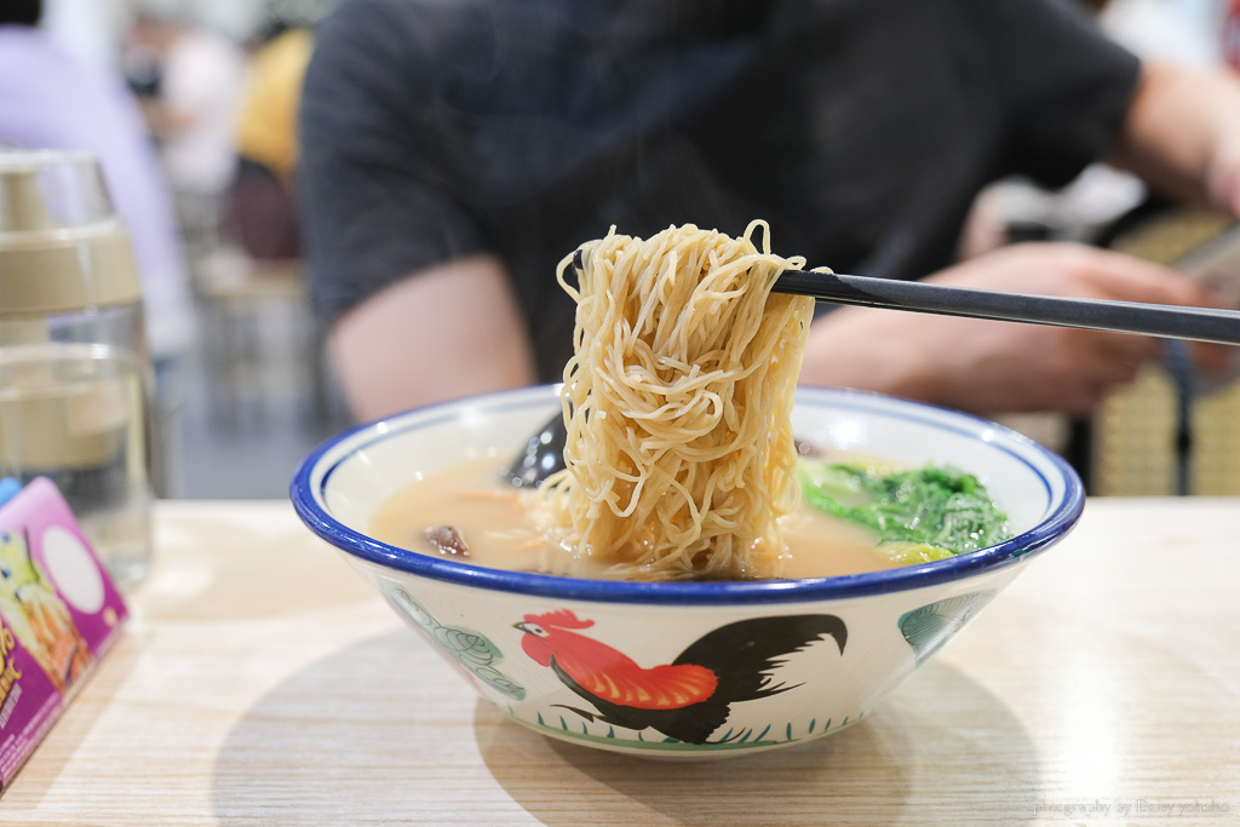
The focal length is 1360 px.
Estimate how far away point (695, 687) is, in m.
0.323
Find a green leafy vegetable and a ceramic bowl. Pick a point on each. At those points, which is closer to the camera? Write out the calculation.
Green leafy vegetable: at (907, 507), depth ≈ 41.6 cm
Ceramic bowl: at (676, 629), depth ≈ 31.2 cm
Depths: 31.2 < 41.6
Answer: ceramic bowl
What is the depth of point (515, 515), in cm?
42.9
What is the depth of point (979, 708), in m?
0.381
